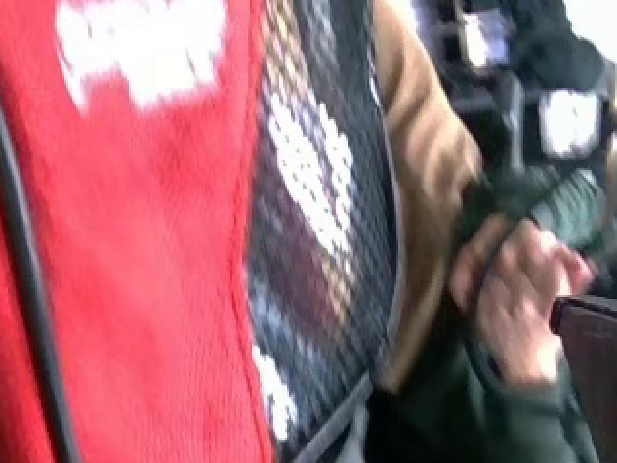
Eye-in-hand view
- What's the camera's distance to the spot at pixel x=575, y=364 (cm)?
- About 10.7 cm.
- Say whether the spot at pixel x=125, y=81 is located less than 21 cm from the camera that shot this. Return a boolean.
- true
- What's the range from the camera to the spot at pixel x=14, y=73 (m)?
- That's 0.080 m.
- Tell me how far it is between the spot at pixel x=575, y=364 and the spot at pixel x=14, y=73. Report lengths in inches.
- 3.1 in
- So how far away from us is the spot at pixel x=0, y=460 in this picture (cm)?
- Close to 7.8 cm.
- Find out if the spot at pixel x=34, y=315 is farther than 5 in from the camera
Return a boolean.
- false
